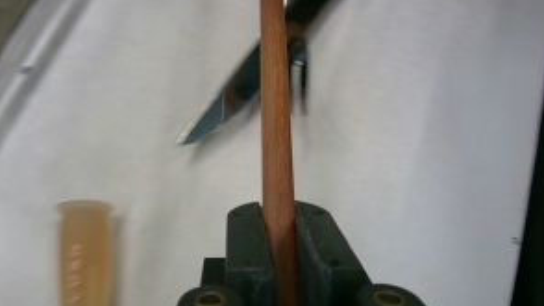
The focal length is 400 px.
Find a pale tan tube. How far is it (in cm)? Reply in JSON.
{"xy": [86, 227], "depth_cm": 14.5}
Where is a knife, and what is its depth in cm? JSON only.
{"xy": [237, 91], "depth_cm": 17.2}
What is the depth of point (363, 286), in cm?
7.4
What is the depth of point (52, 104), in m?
0.179
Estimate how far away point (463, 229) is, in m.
0.162
